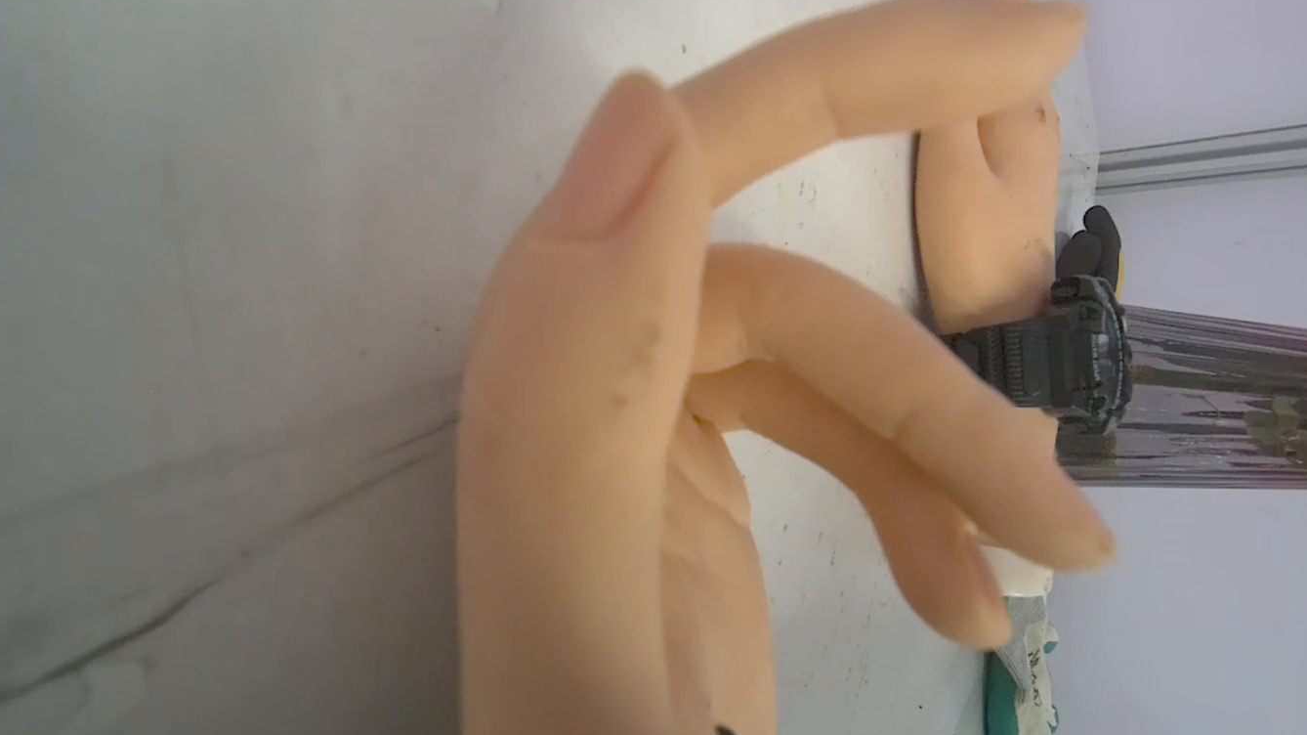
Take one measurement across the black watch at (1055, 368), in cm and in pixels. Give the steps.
Real span: about 4.5 cm
Endpoints: (1030, 318), (1087, 432)
Apparent span = sqrt((1087 - 1030)^2 + (432 - 318)^2) = 127 px
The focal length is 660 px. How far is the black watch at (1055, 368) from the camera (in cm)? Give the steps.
Distance = focal length * real span / apparent span = 660 * 4.5 / 127 = 23.4 cm
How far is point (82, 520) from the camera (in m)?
0.067
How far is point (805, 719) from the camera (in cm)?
20.7
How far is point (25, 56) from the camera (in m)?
0.061
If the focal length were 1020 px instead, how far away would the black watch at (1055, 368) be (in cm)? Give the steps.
Distance = focal length * real span / apparent span = 1020 * 4.5 / 127 = 36.1 cm
